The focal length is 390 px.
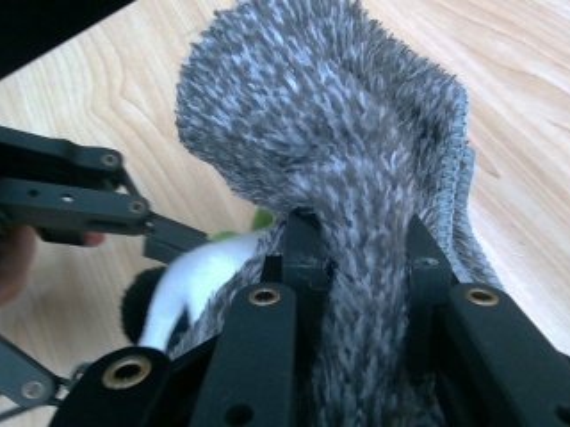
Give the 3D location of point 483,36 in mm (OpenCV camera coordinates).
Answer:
(130, -116, 242)

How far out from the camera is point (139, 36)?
1.062 feet

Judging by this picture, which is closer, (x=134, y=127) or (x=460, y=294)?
(x=460, y=294)

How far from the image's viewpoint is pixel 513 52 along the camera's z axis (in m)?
0.23

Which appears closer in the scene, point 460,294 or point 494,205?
point 460,294

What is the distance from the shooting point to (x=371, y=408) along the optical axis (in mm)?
69

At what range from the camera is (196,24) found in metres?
0.31

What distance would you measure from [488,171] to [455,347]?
17.3cm

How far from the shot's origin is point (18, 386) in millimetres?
121

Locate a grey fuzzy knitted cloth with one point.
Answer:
[333, 114]

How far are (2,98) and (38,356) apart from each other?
0.728 ft

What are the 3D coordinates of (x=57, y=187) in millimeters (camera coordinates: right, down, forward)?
(-81, -9, 147)

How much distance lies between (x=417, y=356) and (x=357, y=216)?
0.03 meters

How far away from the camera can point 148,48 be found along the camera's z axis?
12.42 inches

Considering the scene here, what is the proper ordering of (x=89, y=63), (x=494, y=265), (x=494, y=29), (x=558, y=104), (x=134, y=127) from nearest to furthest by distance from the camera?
(x=494, y=265) → (x=558, y=104) → (x=494, y=29) → (x=134, y=127) → (x=89, y=63)

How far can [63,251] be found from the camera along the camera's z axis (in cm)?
26.2

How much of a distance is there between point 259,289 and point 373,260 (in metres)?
0.02

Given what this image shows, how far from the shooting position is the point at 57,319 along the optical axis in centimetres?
24.3
